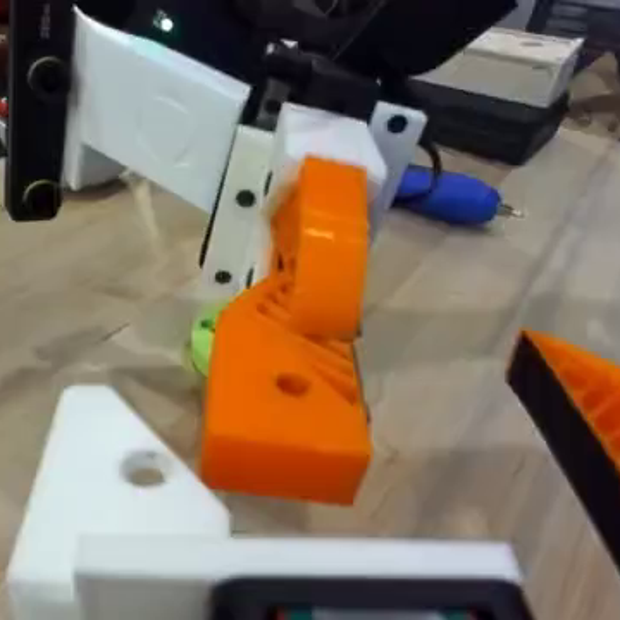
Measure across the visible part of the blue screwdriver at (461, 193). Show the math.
True size ≈ 4.7 cm
Edges: (452, 223), (468, 175)
Size in pixels = √((468 - 452)² + (223 - 175)²) = 51 px
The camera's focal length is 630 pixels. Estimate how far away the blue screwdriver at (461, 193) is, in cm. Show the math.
Distance = focal length · true size / size in pixels = 630 · 4.7 / 51 = 58.1 cm
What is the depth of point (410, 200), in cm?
62.1
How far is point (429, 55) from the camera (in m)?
0.284
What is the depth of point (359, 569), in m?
0.100
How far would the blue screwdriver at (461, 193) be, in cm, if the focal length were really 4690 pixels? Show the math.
Distance = focal length · true size / size in pixels = 4690 · 4.7 / 51 = 432.2 cm
